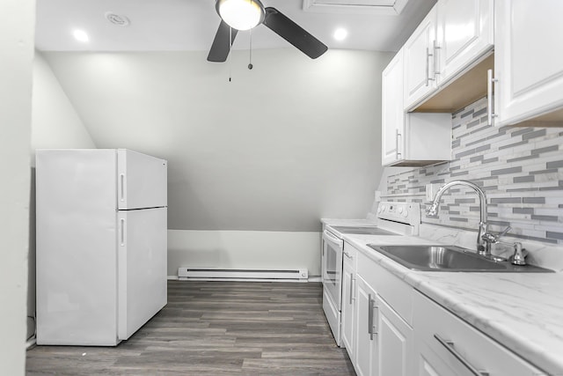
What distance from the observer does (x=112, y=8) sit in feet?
7.16

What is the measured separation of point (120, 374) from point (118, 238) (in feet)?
3.07

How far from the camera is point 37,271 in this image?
234 cm

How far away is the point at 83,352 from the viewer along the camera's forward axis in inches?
89.4

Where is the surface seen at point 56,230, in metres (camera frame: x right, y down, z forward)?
(-1.74, 0.33, 2.35)

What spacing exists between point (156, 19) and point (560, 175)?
2645 millimetres

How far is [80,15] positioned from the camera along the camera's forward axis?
2289 millimetres

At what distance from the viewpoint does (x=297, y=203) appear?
384 centimetres

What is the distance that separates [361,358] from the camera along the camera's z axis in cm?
172

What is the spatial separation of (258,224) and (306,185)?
0.95 meters

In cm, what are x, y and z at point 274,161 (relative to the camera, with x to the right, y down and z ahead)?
(-7, -30, 344)

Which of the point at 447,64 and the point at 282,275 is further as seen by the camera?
the point at 282,275

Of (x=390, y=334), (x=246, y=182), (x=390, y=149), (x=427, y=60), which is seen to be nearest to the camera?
(x=390, y=334)

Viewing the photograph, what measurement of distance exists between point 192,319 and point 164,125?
1.95m

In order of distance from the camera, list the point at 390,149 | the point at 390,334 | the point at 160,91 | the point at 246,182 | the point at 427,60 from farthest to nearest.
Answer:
the point at 246,182
the point at 160,91
the point at 390,149
the point at 427,60
the point at 390,334

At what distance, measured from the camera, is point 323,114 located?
3055 mm

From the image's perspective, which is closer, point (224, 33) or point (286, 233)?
point (224, 33)

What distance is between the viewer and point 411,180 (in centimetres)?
262

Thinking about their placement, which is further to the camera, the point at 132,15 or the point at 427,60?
the point at 132,15

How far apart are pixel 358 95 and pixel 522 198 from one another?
1866 millimetres

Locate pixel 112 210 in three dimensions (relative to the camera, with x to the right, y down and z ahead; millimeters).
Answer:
(-1309, 170, 2346)

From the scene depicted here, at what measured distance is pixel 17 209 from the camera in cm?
56

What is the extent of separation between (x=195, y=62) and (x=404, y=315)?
2.62m
